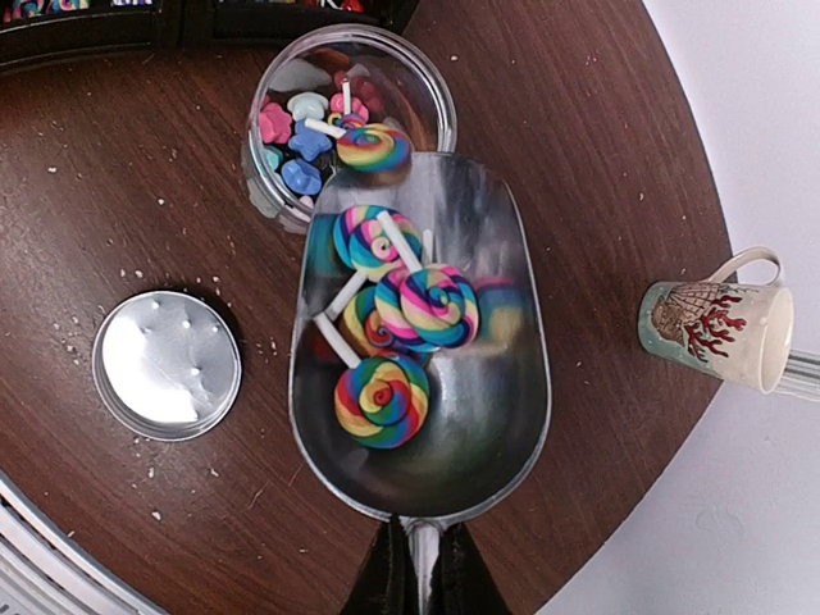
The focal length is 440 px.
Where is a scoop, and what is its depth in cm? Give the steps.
Position in the image: (479, 442)
Opposite edges: (290, 383), (549, 383)
Size in the image = 549 − 290 = 259 px
True size ≈ 5.9 cm
Distance from the camera = focal length × true size / size in the image = 440 × 5.9 / 259 = 10.0 cm
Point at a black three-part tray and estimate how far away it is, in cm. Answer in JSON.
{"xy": [104, 28], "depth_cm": 13.7}
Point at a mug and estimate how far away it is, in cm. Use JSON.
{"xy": [719, 327], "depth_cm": 30.1}
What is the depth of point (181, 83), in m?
0.201
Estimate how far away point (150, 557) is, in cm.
22.2
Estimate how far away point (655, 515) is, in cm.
47.0
